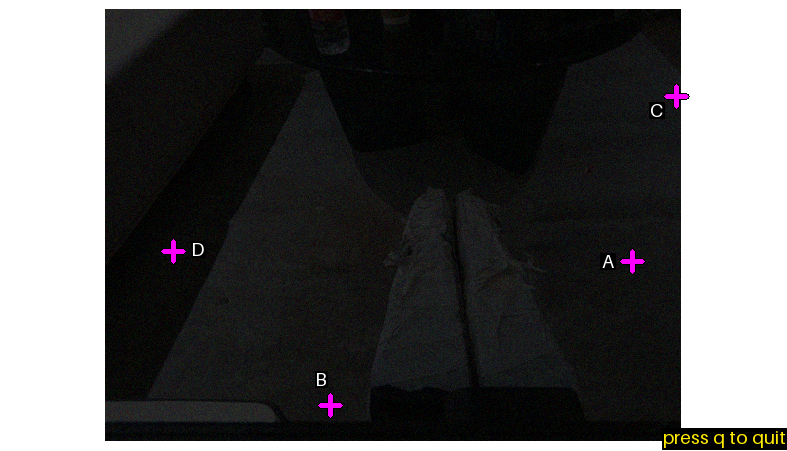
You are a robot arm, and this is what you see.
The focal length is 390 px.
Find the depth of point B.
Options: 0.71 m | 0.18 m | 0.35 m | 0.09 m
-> 0.71 m
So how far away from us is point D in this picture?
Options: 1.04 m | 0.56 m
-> 1.04 m
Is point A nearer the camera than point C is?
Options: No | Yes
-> Yes
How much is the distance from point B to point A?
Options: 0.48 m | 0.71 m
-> 0.71 m
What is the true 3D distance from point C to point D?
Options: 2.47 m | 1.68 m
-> 1.68 m
